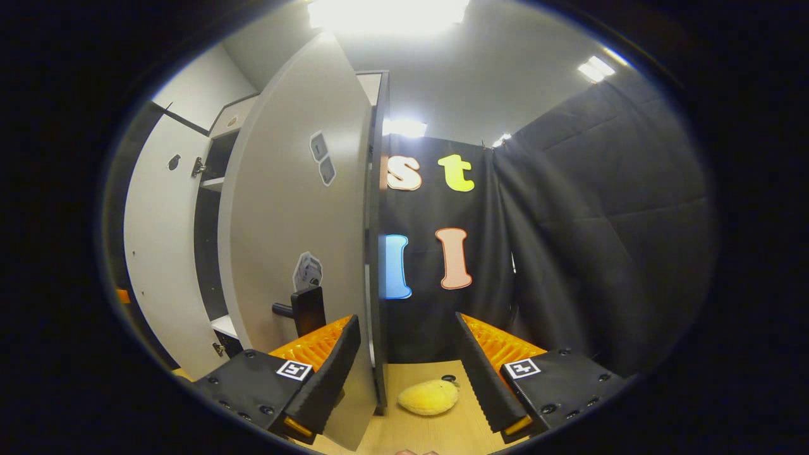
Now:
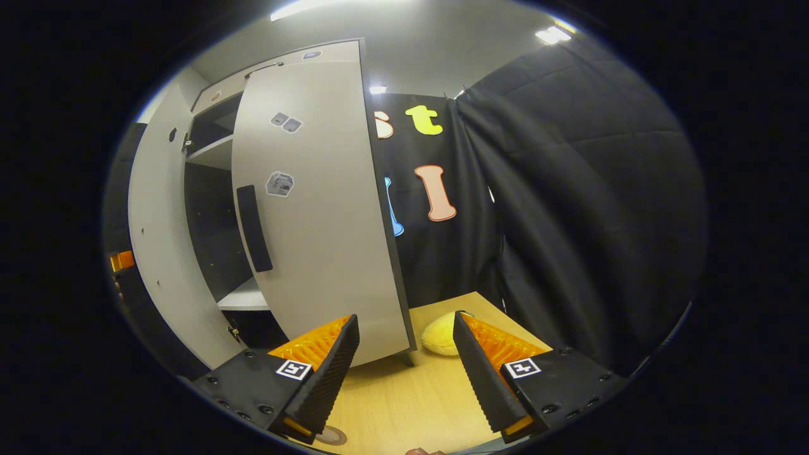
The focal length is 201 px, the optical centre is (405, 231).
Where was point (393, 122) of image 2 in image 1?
[423, 172]
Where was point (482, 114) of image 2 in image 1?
[519, 171]
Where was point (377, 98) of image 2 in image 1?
[413, 142]
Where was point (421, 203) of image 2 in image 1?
[436, 268]
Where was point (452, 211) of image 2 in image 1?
[468, 280]
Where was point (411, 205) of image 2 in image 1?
[424, 269]
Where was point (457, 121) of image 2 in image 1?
[491, 177]
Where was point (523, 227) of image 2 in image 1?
[538, 305]
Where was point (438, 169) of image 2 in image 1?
[462, 233]
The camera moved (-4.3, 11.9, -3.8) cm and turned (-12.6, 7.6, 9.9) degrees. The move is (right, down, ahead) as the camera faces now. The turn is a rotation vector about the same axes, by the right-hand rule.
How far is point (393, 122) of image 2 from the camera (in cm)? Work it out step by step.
In image 1: (423, 172)
Lens distortion: too large to triangulate
Depth: about 93.0 cm
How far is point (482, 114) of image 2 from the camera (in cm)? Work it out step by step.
In image 1: (519, 171)
Lens distortion: too large to triangulate
Depth: about 87.9 cm
